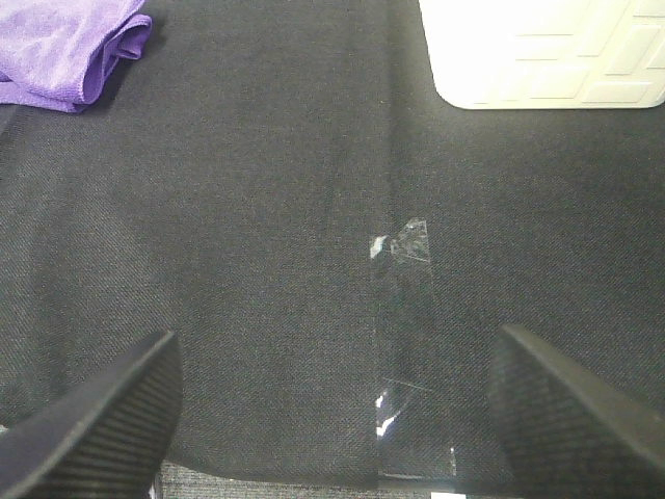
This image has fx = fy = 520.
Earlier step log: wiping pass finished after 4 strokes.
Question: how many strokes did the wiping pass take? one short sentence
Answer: The wiping pass took 4 strokes.

Question: Straight-line distance, the cloth seen at 60,50 to pixel 195,304?
Answer: Just about 0.285m.

Question: what is distance of the cloth seen at 60,50 to the camera
Answer: Approximately 0.474m.

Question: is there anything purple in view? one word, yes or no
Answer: Yes

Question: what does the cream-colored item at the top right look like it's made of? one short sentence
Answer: It looks like molded plastic.

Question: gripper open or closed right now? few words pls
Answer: Open, fingers apart

Question: Camera distance of pixel 421,324?
Answer: I'd say 0.351m.

